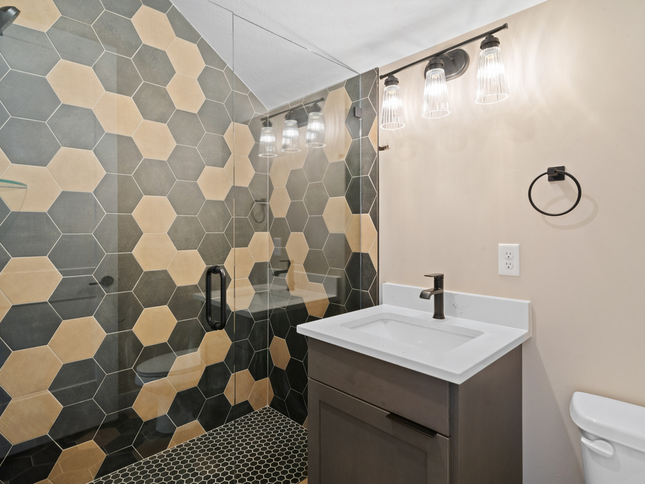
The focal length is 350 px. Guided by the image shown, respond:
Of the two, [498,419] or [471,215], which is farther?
[471,215]

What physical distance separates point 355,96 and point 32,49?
1401 mm

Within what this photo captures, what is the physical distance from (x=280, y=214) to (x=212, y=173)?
349 mm

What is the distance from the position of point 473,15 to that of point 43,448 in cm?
232

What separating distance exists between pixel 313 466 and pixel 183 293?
870 mm

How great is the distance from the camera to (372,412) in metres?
1.16

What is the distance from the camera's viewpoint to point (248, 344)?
1.61 metres

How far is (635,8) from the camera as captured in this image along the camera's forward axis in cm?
113

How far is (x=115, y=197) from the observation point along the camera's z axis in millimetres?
1288

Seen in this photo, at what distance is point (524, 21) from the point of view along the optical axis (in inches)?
54.1

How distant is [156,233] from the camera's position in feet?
4.50

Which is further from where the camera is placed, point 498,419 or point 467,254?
point 467,254

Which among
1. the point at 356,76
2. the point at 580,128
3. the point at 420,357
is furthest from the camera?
the point at 356,76

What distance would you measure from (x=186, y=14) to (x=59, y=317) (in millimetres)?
1241

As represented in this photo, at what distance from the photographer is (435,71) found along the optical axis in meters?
1.46

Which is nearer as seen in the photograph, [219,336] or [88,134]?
[88,134]

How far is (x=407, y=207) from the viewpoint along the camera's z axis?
5.82 feet

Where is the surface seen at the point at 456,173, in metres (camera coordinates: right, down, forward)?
(0.61, -0.31, 1.58)

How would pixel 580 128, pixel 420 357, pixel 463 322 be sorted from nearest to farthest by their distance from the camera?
pixel 420 357, pixel 580 128, pixel 463 322

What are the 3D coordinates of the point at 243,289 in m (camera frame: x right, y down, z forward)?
(-0.36, 0.21, 1.57)

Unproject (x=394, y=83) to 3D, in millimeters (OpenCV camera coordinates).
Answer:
(330, -723, 1577)

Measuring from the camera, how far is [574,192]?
1.26 meters

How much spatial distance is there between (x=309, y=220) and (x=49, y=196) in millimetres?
1014
